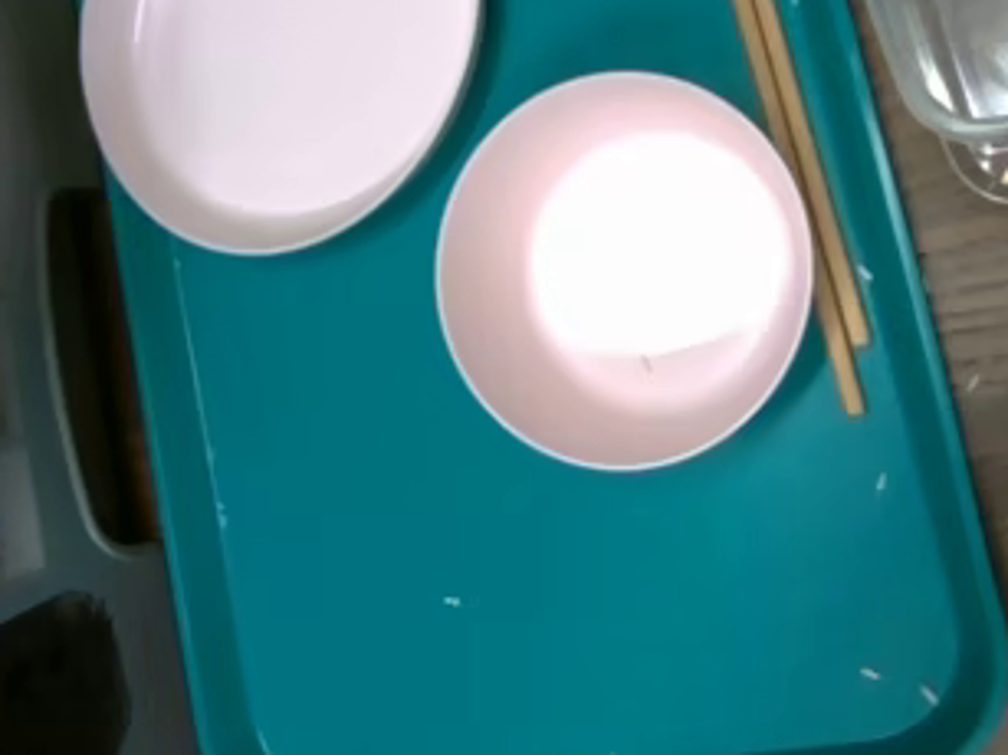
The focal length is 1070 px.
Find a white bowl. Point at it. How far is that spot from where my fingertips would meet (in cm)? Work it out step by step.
Where the fingertips would meet: at (625, 652), depth ≈ 9.5 cm
White bowl: at (625, 234), depth ≈ 36.6 cm
Ahead = object depth - fingertip depth = 36.6 - 9.5 = 27.1 cm
Right of the fingertips ≈ -0.1 cm
Down from the fingertips ≈ -4.4 cm
Distance = sqrt(ahead^2 + right^2 + down^2) = sqrt(27.1^2 + (-0.1)^2 + (-4.4)^2) = 27.5 cm
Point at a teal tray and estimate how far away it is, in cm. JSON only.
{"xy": [714, 654], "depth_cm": 35.3}
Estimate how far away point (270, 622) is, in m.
0.415
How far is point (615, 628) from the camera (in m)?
0.365
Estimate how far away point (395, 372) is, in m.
0.401
